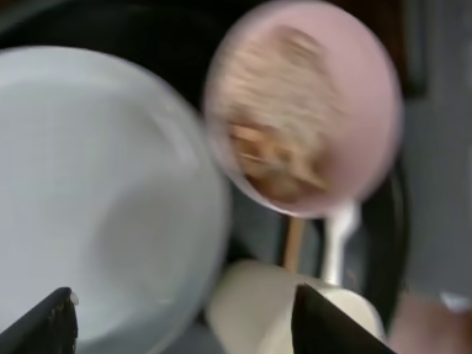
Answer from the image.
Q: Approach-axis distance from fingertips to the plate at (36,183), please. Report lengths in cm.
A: 12.4 cm.
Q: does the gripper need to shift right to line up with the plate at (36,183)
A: Nope.
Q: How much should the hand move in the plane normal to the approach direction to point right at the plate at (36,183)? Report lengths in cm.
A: 8.3 cm left and 3.4 cm down.
